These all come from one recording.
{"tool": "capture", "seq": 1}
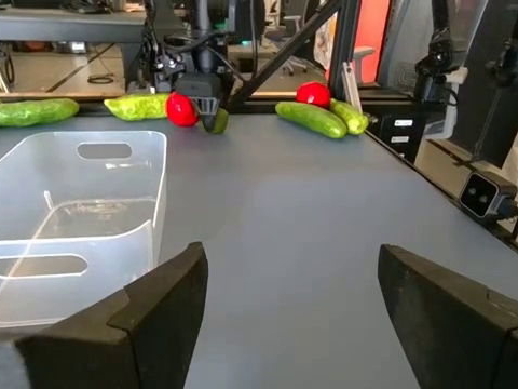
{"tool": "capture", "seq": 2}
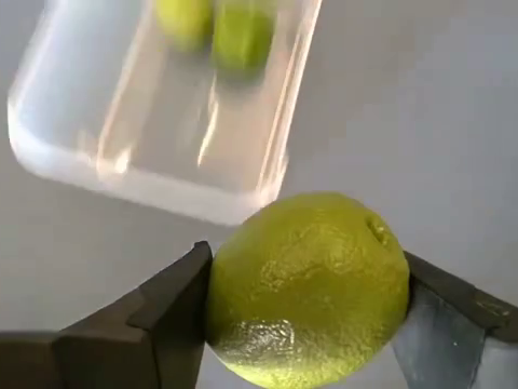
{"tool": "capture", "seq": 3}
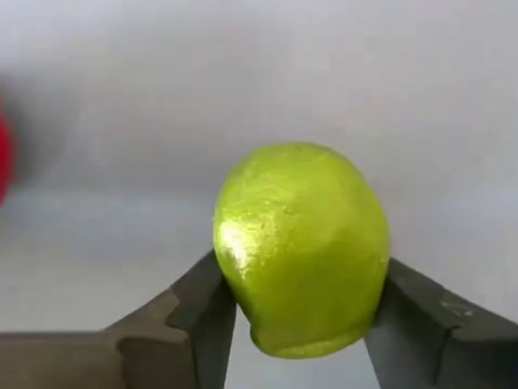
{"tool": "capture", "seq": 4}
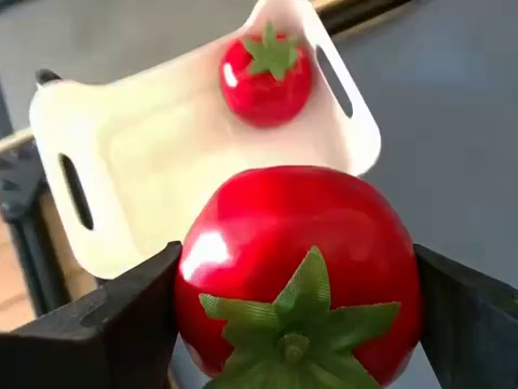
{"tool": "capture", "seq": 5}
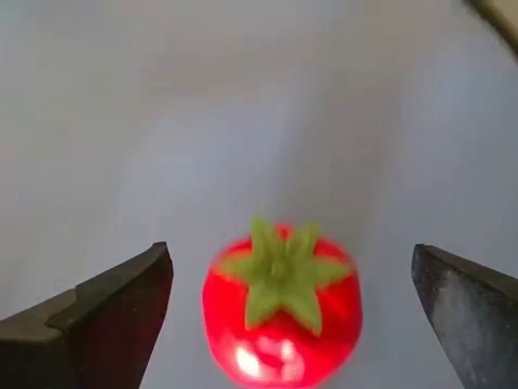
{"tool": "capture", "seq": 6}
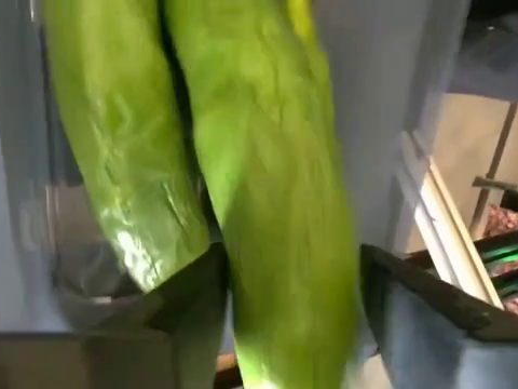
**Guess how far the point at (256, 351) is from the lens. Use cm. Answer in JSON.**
{"value_cm": 8.9}

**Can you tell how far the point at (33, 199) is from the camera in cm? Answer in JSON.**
{"value_cm": 16.0}

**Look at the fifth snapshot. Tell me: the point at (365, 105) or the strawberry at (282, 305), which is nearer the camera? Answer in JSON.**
{"value": "strawberry at (282, 305)"}

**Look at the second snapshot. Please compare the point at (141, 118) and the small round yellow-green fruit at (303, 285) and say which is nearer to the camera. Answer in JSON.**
{"value": "small round yellow-green fruit at (303, 285)"}

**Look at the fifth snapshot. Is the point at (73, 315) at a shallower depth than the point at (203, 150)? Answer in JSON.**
{"value": true}

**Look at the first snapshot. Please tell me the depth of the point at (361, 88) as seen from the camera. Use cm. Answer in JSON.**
{"value_cm": 90.7}

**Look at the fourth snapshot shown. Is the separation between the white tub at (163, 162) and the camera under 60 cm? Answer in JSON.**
{"value": true}

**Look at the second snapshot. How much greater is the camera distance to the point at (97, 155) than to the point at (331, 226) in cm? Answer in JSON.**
{"value_cm": 17.6}

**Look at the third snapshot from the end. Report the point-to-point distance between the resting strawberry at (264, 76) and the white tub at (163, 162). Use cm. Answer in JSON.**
{"value_cm": 11.2}

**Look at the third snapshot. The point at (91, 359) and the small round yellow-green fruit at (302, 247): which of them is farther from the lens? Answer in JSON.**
{"value": "small round yellow-green fruit at (302, 247)"}

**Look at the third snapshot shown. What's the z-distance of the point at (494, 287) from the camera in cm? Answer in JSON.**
{"value_cm": 15.6}

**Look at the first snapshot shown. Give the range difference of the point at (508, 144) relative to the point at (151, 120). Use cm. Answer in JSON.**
{"value_cm": 199.1}

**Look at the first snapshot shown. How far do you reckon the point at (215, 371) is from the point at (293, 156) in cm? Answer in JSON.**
{"value_cm": 36.7}

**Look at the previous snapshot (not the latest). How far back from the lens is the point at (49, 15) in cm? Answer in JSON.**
{"value_cm": 32.0}

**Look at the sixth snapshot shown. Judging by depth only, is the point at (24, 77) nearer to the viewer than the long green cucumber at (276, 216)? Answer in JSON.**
{"value": false}

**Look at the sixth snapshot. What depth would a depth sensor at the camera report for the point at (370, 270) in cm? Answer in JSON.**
{"value_cm": 9.3}

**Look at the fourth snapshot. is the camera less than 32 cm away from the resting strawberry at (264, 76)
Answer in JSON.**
{"value": true}

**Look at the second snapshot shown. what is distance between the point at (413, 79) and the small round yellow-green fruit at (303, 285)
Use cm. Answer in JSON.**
{"value_cm": 26.9}

